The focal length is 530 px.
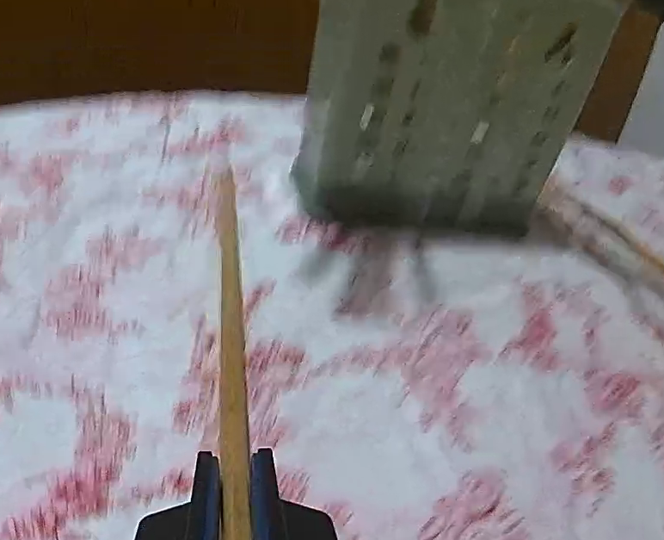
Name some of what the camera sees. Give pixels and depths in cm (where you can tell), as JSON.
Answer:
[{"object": "pale green slotted utensil holder", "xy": [452, 102], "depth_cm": 22.3}, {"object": "wooden chopstick", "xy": [231, 335]}]

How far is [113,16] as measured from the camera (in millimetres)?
1144

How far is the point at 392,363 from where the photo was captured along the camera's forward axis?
19.6 cm

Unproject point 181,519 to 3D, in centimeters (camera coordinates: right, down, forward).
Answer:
(-2.7, 4.6, 8.7)

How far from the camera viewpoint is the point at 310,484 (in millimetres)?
152

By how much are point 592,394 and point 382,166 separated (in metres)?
0.14

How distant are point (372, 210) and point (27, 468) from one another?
0.19 meters

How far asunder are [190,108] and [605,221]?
28.9 cm

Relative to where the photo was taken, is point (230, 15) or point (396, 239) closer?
point (396, 239)

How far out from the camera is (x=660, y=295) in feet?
0.93

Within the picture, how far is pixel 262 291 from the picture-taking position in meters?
0.21

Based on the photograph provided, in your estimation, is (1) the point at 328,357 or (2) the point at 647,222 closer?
(1) the point at 328,357

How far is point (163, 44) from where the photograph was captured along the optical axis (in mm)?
1238

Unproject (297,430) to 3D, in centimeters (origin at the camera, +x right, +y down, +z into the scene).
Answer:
(-1.1, 5.1, 16.6)

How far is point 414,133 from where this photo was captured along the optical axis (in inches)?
9.15

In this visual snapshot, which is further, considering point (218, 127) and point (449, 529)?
point (218, 127)

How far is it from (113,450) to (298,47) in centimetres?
136.9

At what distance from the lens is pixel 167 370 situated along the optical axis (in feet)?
0.57
